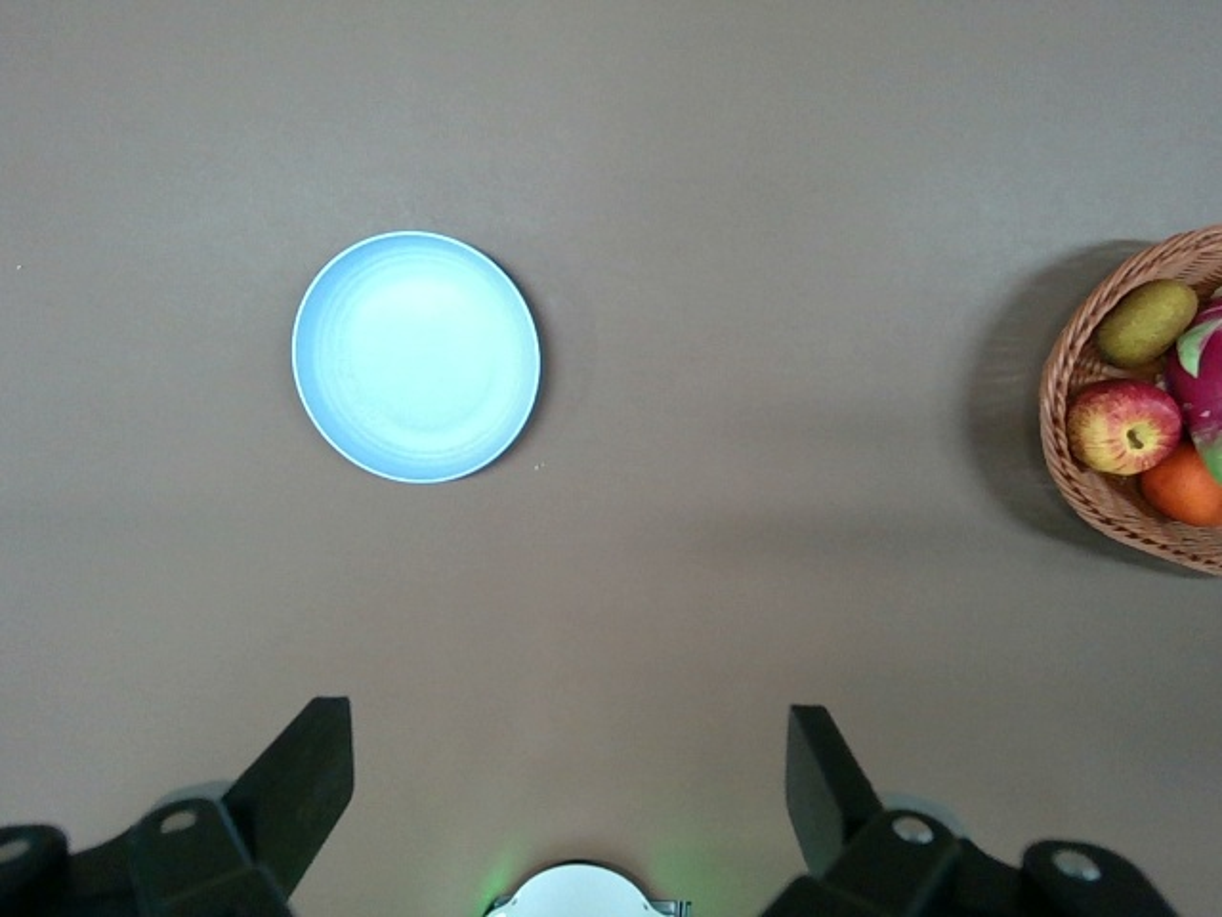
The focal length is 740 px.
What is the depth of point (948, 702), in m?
0.669
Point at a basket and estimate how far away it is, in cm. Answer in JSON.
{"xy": [1070, 480], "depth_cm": 56.3}
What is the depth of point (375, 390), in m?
0.615
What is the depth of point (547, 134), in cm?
57.6
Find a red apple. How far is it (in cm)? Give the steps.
Pixel: (1125, 426)
Endpoints: (1126, 381), (1126, 476)
Apparent size = 476 - 381 = 95 px
Actual size ~ 7.1 cm
Distance from the camera = focal length * actual size / apparent size = 740 * 7.1 / 95 = 55.3 cm
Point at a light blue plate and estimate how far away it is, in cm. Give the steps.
Pixel: (417, 356)
Endpoints: (416, 232), (416, 482)
Apparent size = 482 - 232 = 250 px
Actual size ~ 19.9 cm
Distance from the camera = focal length * actual size / apparent size = 740 * 19.9 / 250 = 58.9 cm
